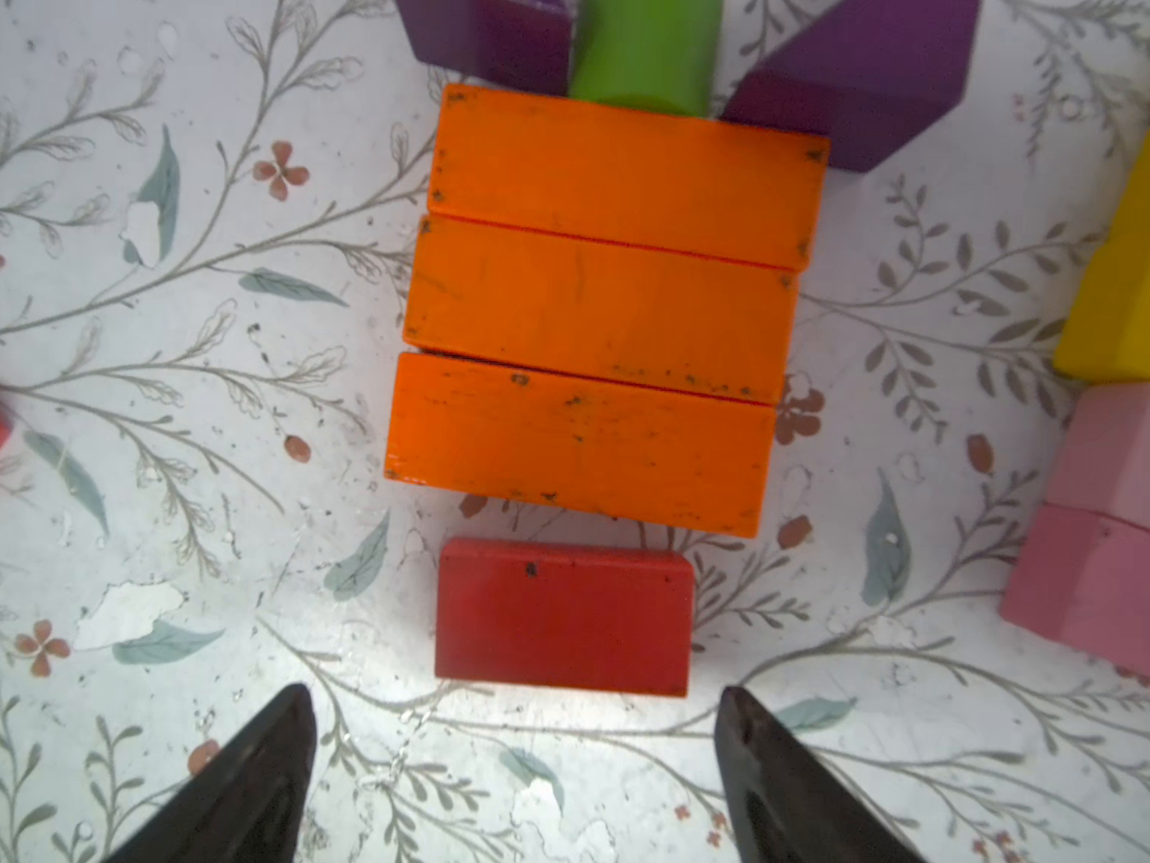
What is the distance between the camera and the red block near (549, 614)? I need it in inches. around 4.7 in
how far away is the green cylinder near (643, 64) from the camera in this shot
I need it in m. around 0.112 m
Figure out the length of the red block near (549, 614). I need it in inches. around 2.3 in
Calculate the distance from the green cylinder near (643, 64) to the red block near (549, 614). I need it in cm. around 11.9 cm
